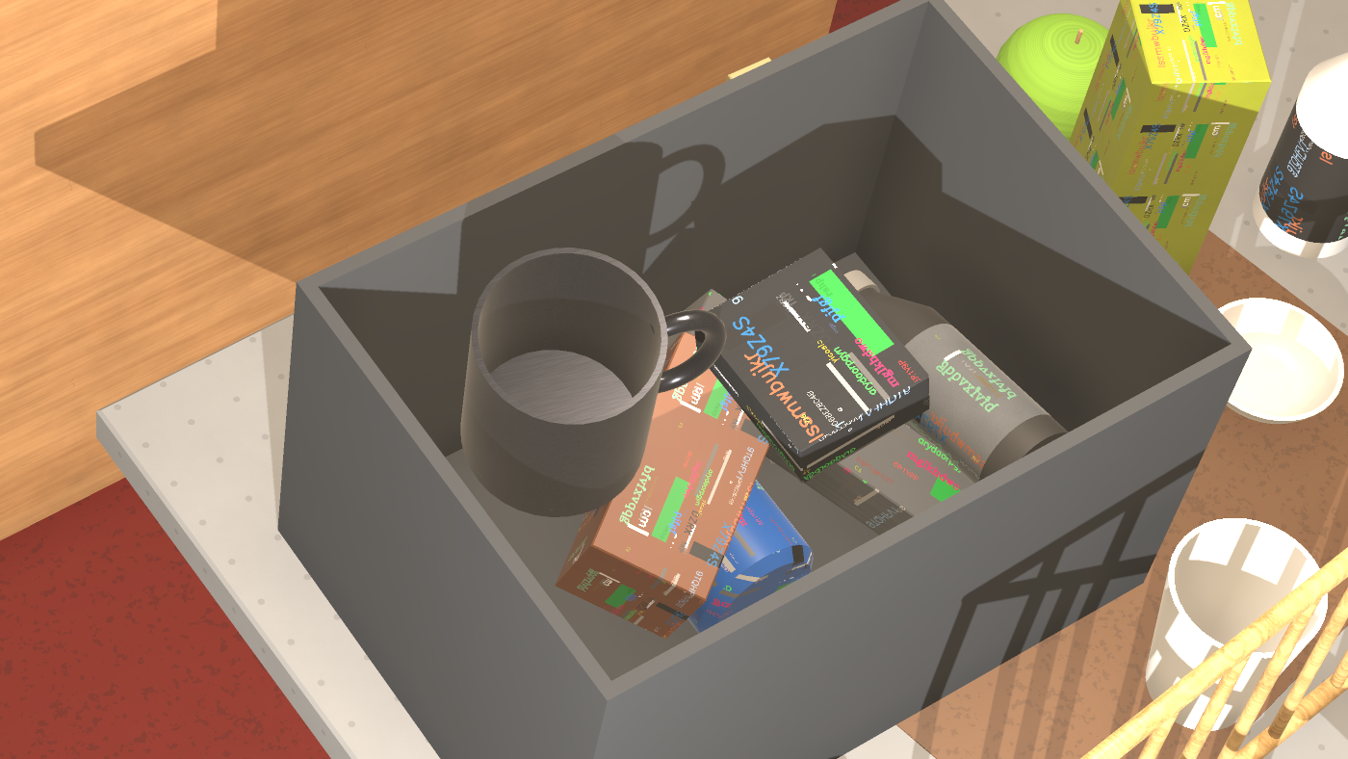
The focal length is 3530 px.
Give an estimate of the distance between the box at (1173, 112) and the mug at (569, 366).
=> Close to 37 cm.
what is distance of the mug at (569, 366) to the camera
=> It's about 173 cm away.
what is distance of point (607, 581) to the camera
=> 173 cm from the camera.
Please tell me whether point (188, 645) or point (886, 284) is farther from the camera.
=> That's point (188, 645).
